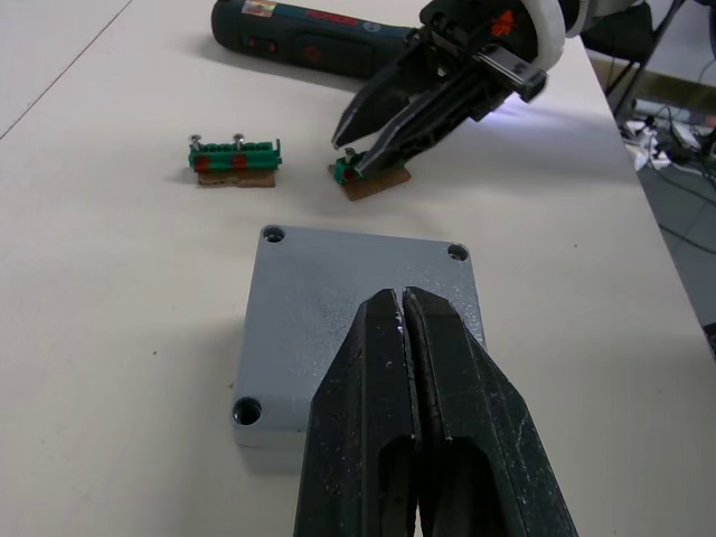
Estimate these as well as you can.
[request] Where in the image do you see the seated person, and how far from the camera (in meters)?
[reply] can't see any seated person
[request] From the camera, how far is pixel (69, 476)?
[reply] 0.146 m
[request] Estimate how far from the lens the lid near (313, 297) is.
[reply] 0.138 m
